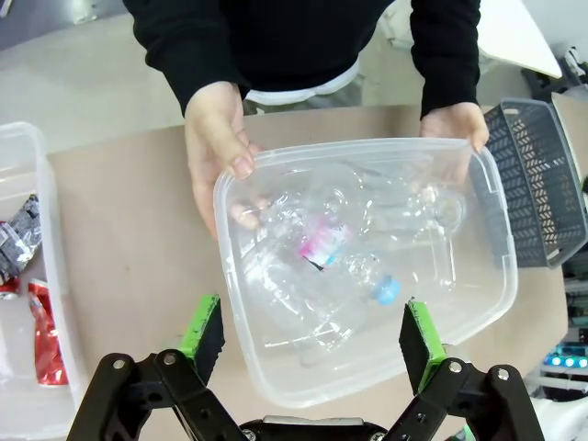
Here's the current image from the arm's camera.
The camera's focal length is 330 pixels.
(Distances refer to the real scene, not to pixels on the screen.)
What is the Euclidean distance between the spot at (129, 137) and the spot at (132, 98)? Use a full sentence.
=> Taking depth into account, the spot at (129, 137) and the spot at (132, 98) are 1.040 m apart.
Figure out the depth difference between the spot at (175, 324) and the closer spot at (351, 174)
Use a full sentence.
=> Along the optical axis, the spot at (175, 324) is offset behind the spot at (351, 174) by 0.067 m.
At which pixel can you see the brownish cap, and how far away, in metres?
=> I can't spot any brownish cap.
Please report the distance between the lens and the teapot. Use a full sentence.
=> No teapot in view, so I can't say.
Locate a blue cap and estimate the distance from the camera (metres).
=> (386, 290), 0.362 m
